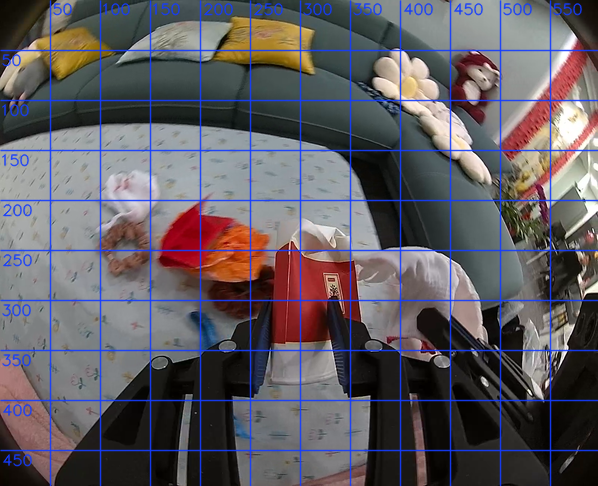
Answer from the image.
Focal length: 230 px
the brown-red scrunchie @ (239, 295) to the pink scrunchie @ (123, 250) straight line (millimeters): 167
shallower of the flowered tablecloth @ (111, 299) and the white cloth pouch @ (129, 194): flowered tablecloth
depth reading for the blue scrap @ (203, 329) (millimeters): 225
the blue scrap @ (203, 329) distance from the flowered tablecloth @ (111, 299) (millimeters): 124
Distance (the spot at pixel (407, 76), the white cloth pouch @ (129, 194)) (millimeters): 1528
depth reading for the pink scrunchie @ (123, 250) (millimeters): 233
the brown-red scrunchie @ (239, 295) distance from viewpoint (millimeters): 241
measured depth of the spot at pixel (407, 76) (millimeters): 1025
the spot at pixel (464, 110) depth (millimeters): 1222
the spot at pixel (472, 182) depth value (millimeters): 814
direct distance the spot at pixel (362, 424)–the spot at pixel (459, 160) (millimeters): 1087
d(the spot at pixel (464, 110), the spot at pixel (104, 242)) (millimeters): 2092
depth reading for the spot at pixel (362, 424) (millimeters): 222
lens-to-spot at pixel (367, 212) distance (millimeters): 415
